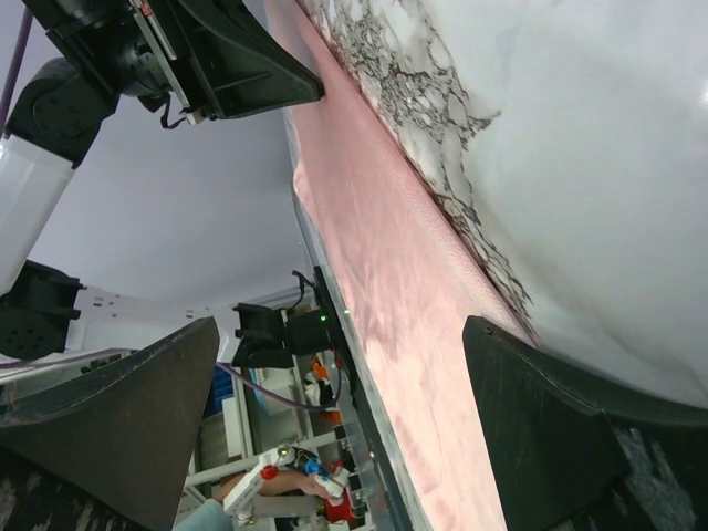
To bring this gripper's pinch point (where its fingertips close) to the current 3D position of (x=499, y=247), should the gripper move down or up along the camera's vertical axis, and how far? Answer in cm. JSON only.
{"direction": "up", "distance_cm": 2.5}

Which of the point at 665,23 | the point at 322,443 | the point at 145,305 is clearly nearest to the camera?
the point at 665,23

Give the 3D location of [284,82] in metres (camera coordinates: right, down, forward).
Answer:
(-0.050, -0.128, 0.298)

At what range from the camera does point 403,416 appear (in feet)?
0.979

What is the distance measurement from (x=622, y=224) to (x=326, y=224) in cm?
36.0

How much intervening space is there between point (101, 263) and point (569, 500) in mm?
873

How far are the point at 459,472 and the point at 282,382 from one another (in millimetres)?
2297

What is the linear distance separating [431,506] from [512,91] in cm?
25.8

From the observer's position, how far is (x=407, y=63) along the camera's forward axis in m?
0.153

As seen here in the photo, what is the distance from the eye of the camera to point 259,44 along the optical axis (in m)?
0.290

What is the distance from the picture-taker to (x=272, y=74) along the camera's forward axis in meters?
0.298

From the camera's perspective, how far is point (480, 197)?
12.7 cm

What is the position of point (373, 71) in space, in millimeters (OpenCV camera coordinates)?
(7, -87, 192)

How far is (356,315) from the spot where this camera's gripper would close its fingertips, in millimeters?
244

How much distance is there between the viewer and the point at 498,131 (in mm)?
109

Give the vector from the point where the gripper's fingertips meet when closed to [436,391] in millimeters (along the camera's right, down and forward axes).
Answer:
(45, 41, 66)

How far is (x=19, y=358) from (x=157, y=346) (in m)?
0.481

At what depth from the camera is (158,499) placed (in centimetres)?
10.4

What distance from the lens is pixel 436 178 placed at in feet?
0.507

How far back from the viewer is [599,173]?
3.18 inches

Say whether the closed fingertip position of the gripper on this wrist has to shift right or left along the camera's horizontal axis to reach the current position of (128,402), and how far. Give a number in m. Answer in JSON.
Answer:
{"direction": "left", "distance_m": 0.042}

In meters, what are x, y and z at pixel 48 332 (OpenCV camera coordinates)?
(-0.330, 0.069, 0.459)

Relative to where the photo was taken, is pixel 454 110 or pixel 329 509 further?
pixel 329 509

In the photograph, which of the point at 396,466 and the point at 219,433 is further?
the point at 219,433

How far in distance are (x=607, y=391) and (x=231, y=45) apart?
0.996 feet

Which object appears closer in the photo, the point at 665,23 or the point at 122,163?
the point at 665,23

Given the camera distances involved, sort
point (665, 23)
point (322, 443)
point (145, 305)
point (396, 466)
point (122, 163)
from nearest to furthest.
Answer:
1. point (665, 23)
2. point (396, 466)
3. point (145, 305)
4. point (122, 163)
5. point (322, 443)
